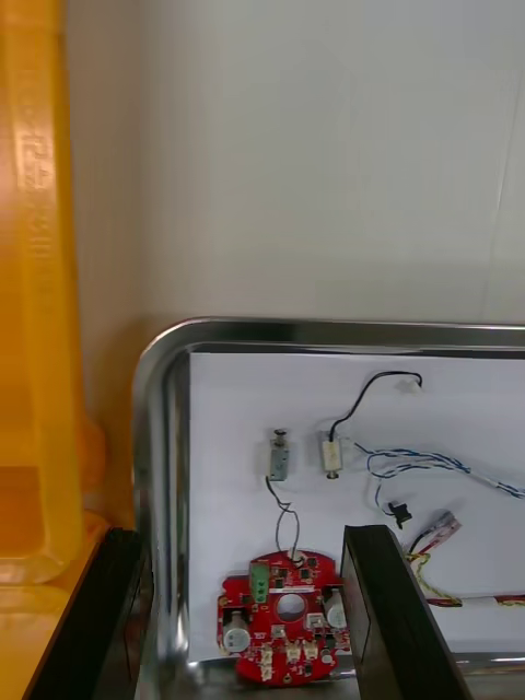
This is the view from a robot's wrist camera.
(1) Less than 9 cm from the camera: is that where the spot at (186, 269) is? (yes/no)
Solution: No
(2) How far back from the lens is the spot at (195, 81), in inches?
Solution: 8.1
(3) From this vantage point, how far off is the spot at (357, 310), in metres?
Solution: 0.236
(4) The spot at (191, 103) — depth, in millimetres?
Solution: 209
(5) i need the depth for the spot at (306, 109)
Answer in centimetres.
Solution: 21.3
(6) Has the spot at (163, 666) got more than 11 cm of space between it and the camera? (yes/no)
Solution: Yes
